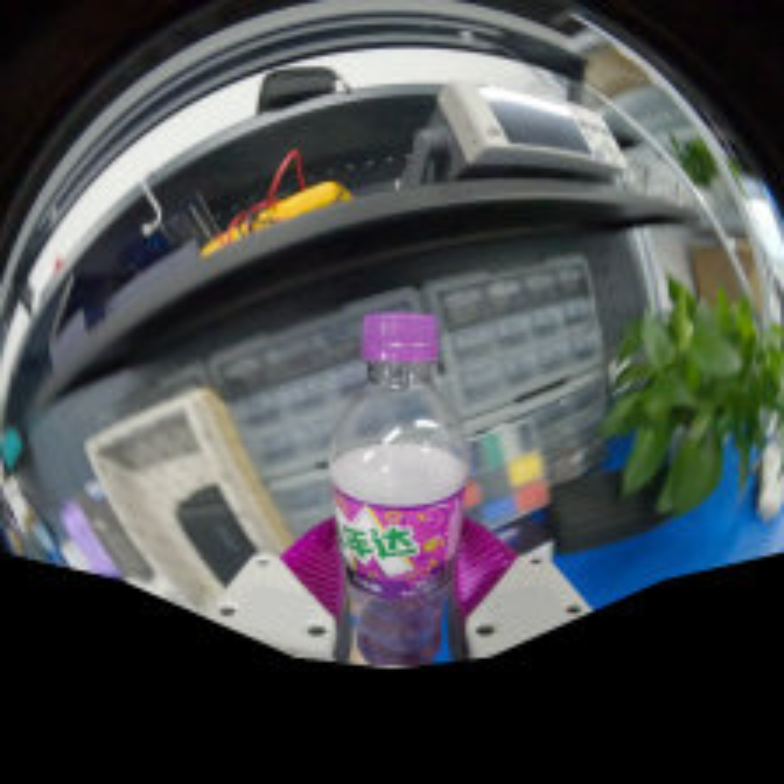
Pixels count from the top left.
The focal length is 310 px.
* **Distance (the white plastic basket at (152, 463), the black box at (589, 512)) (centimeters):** 61.5
